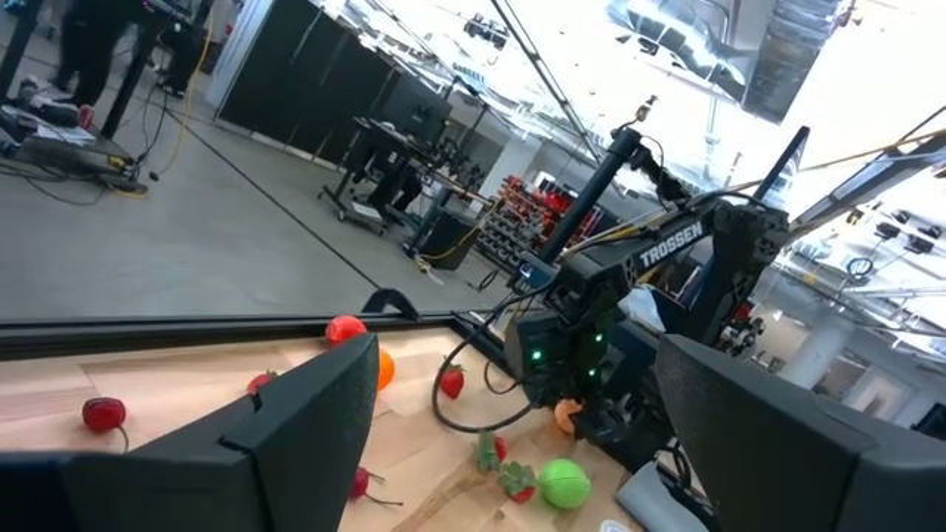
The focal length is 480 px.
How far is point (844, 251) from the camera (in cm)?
400.9
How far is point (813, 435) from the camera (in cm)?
6.3
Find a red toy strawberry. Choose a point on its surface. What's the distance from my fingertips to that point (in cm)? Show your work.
Where the fingertips would meet: pixel (521, 354), depth: about 11.0 cm
Red toy strawberry: pixel (518, 481), depth: about 48.6 cm
Ahead = object depth - fingertip depth = 48.6 - 11.0 = 37.6 cm
Right of the fingertips: about 3.2 cm
Down from the fingertips: about 19.5 cm
Distance = sqrt(ahead^2 + right^2 + down^2) = sqrt(37.6^2 + 3.2^2 + 19.5^2) = 42.5 cm
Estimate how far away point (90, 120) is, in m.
2.864
